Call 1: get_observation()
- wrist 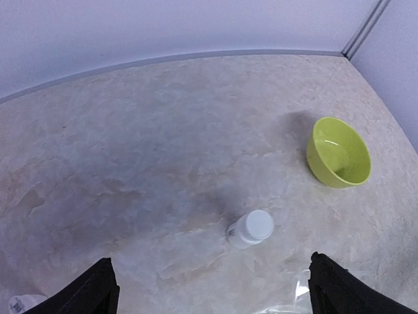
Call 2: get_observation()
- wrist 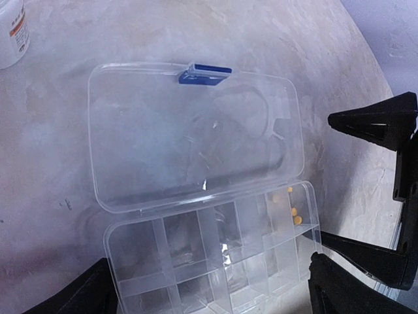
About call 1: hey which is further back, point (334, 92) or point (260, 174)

Point (334, 92)

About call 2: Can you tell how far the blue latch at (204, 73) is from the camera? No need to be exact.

13 centimeters

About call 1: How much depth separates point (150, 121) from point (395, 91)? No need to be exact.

20 centimeters

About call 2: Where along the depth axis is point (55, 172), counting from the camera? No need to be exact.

9 centimeters

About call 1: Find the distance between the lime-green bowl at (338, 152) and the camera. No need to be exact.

33 centimeters

